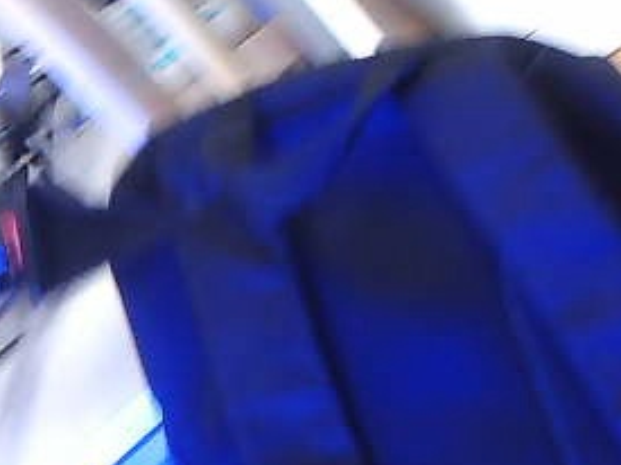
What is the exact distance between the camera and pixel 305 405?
0.524 meters

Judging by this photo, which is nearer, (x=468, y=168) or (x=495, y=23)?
(x=468, y=168)

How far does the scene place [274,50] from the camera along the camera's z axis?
31.87 inches

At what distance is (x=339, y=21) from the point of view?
563 mm

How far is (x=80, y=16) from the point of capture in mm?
684

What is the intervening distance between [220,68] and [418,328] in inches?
9.58

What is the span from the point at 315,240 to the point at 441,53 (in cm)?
11.8

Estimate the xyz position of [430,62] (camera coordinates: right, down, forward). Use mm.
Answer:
(56, -81, 479)

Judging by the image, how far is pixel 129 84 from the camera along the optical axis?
68.3 cm

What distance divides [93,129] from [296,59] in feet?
0.829

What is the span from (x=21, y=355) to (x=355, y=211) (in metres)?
0.356

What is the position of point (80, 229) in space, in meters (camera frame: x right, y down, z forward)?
(-0.111, -0.002, 0.517)

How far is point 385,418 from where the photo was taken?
0.521 meters

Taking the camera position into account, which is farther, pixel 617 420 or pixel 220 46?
pixel 220 46

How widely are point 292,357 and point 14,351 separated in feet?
1.086

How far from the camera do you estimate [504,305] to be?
499mm

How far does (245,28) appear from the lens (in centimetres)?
86.0

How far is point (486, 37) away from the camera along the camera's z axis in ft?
1.563

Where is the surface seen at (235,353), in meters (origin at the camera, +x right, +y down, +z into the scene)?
(-0.037, 0.060, 0.532)

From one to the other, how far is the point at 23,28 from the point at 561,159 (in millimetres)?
325

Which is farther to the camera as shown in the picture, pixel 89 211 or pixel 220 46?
pixel 220 46
